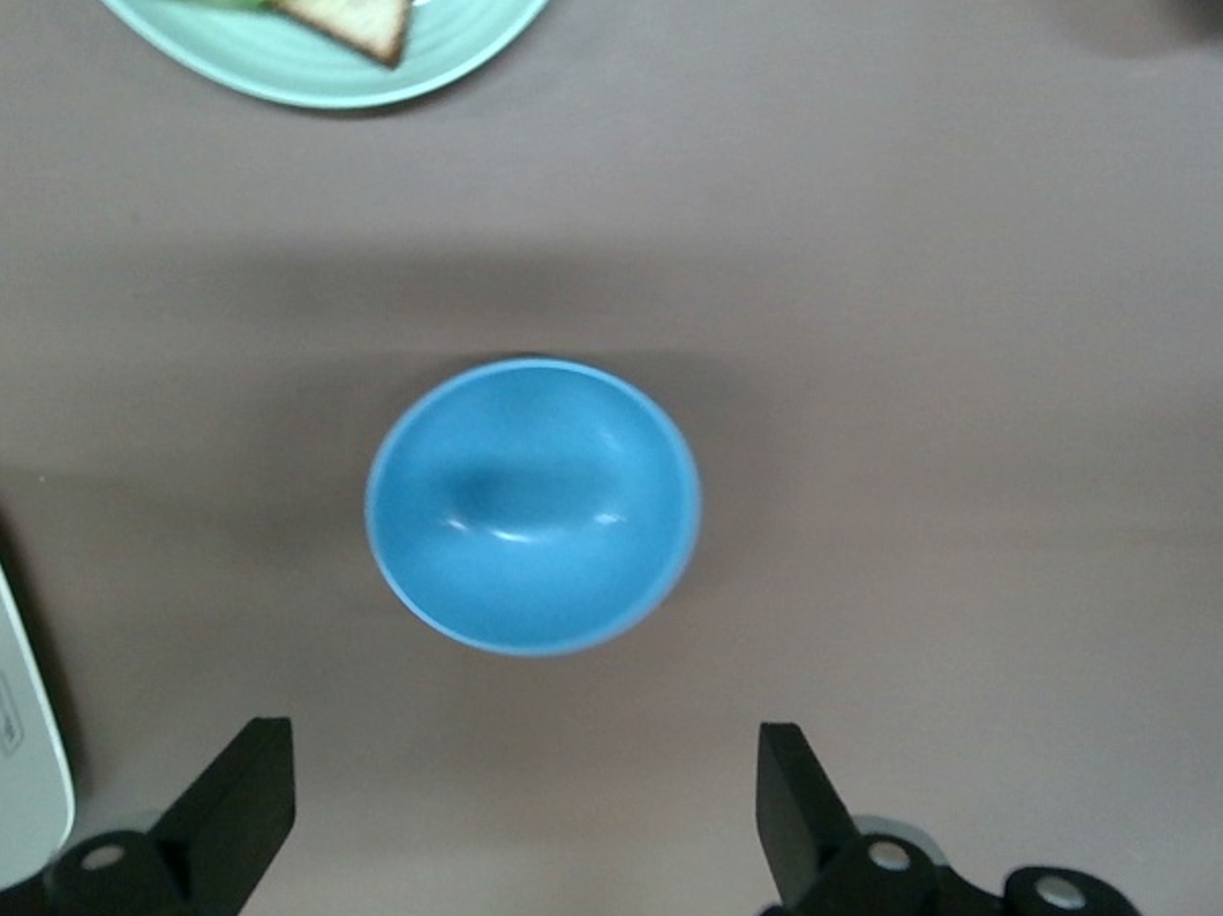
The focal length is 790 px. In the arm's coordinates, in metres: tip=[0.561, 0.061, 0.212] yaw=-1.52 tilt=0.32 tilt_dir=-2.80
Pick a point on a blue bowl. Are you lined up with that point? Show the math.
Blue bowl: at (535, 488)
Spot straight below the gripper: (511, 410)
Gap right in the image ≈ 0.009 m
Gap up in the image ≈ -0.041 m
Image right, in the arm's axes = (cos(yaw), sin(yaw)) = (cos(-1.52), sin(-1.52)) = (0.051, -0.999)
Image up, in the arm's axes = (-sin(yaw), cos(yaw)) = (0.999, 0.051)
Move = gap right * image right + gap up * image up = 0.009 * (0.051, -0.999) + (-0.041) * (0.999, 0.051) = (-0.041, -0.011) m
Goal = tip + move = (0.561, 0.061) + (-0.041, -0.011) = (0.520, 0.050) m
Distance to move = sqrt((-0.041)^2 + (-0.011)^2) = 0.042 m
Lined up (within 0.02 m)? 0.042 >= 0.02, so no
